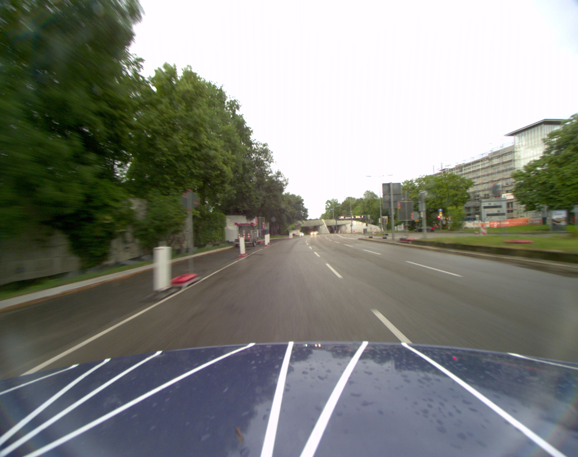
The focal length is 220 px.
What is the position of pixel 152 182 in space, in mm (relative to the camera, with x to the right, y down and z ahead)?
(-9422, -3150, 15406)

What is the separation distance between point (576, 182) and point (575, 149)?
17.4 feet

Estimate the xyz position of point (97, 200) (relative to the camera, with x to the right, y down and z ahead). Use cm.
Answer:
(-917, -133, 1068)

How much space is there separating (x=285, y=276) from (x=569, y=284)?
894 centimetres

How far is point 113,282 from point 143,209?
628 centimetres

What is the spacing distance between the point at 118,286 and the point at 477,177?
82.0 m

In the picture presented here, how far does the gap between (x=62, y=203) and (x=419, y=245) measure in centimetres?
1992

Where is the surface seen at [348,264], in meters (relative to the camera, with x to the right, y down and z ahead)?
(2.96, 1.78, 10.89)

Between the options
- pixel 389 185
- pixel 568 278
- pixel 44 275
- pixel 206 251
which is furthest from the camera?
pixel 389 185

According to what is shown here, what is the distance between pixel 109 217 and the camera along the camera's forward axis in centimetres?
1099

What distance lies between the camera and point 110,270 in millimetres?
9575

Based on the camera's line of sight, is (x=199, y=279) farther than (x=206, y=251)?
No

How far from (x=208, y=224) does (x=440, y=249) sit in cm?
2204

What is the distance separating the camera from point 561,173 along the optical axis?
30686 mm

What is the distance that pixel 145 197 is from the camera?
50.9ft

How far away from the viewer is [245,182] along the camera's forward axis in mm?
33365

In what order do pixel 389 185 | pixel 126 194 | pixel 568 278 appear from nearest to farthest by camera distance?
1. pixel 568 278
2. pixel 126 194
3. pixel 389 185

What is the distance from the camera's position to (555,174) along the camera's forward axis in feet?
103

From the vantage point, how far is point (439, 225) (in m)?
58.7

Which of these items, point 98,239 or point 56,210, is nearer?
point 56,210

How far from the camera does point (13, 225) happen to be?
7966 mm

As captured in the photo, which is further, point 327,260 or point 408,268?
point 327,260

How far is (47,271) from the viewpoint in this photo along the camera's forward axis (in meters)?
10.1
